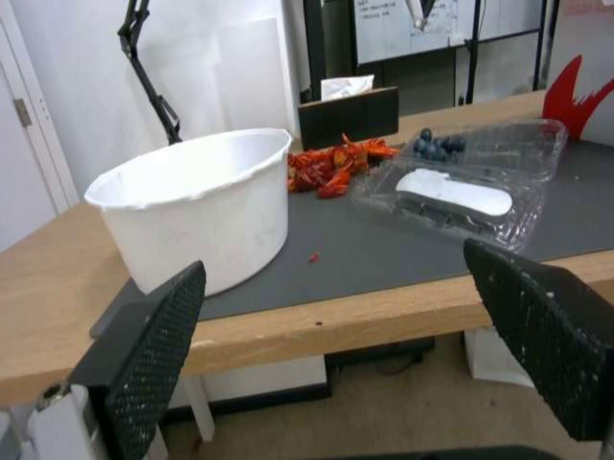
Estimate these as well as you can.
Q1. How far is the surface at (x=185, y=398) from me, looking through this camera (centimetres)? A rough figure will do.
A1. 118 centimetres

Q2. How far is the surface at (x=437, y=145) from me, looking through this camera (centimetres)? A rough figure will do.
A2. 48 centimetres

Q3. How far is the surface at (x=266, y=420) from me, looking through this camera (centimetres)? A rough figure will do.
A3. 114 centimetres

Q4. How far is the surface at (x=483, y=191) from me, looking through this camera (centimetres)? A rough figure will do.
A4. 34 centimetres

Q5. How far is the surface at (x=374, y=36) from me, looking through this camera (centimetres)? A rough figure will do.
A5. 238 centimetres

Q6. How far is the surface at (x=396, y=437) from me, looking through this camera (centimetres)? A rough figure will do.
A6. 101 centimetres

